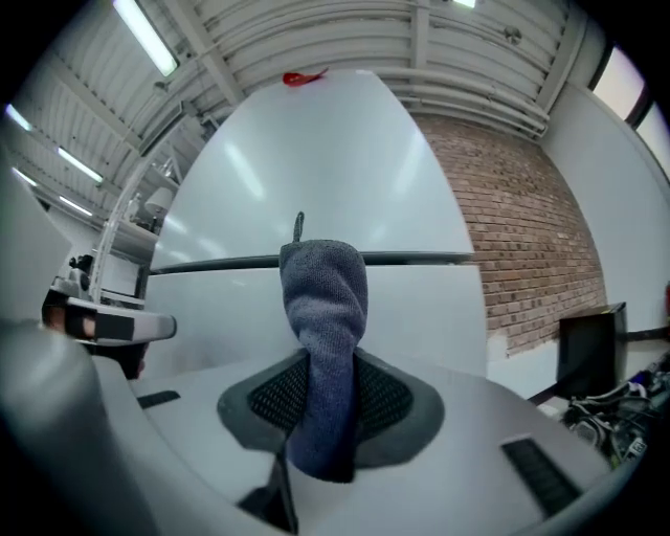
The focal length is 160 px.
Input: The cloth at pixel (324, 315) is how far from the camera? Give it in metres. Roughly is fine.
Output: 0.10 metres
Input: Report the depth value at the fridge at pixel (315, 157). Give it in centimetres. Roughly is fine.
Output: 20 centimetres
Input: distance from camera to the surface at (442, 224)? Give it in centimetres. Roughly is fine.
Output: 15 centimetres
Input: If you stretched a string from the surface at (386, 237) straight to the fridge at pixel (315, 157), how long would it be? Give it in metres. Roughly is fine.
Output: 0.16 metres
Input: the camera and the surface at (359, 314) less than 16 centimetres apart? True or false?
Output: True
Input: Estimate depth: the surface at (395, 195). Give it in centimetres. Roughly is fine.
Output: 16 centimetres
